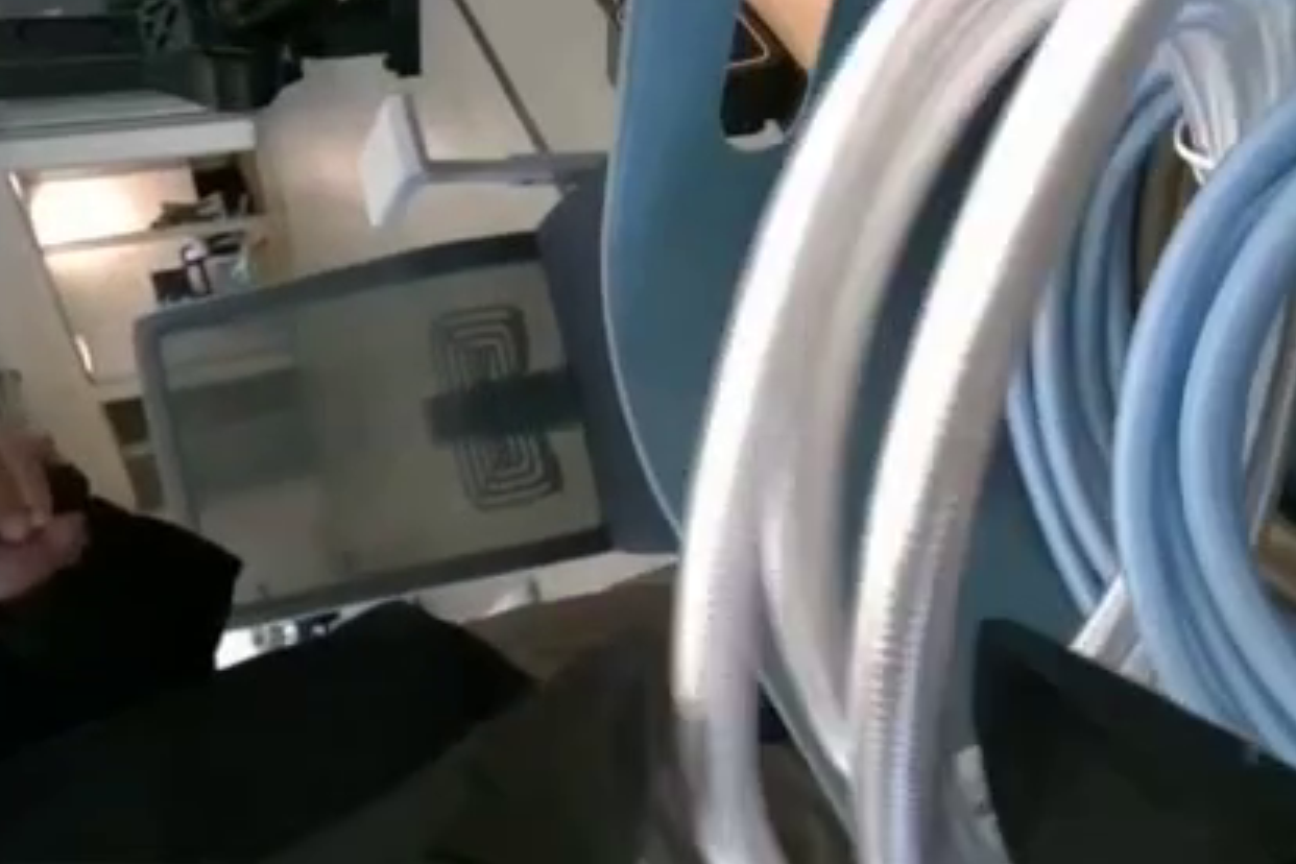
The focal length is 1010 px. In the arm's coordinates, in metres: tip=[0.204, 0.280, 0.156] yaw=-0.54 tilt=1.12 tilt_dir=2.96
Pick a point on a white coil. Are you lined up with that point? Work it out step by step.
White coil: at (790, 514)
Spot straight below the gripper: (808, 660)
Gap right in the picture ≈ -0.007 m
Gap up in the picture ≈ 0.016 m
Picture right, in the arm's axes = (cos(yaw), sin(yaw)) = (cos(-0.54), sin(-0.54)) = (0.858, -0.514)
Picture up, in the arm's axes = (-sin(yaw), cos(yaw)) = (0.514, 0.858)
Move = gap right × picture right + gap up × picture up = -0.007 × (0.858, -0.514) + 0.016 × (0.514, 0.858) = (0.002, 0.017) m
Target = tip + move = (0.204, 0.280) + (0.002, 0.017) = (0.206, 0.297) m
Length of the move = √(0.002² + 0.017²) = 0.017 m
Lined up (within 0.02 m)? 0.017 < 0.02, so yes
